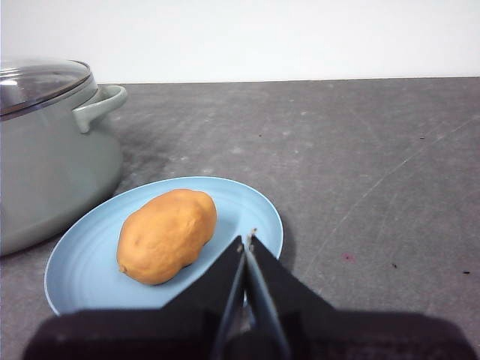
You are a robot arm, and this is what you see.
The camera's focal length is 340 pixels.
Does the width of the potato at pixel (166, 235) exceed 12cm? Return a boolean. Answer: False
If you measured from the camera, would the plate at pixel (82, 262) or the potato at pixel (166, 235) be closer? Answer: The potato
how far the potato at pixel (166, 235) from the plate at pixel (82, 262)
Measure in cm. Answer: About 9.8cm
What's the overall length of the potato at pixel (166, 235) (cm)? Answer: About 9.4cm
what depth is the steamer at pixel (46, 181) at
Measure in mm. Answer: About 305mm
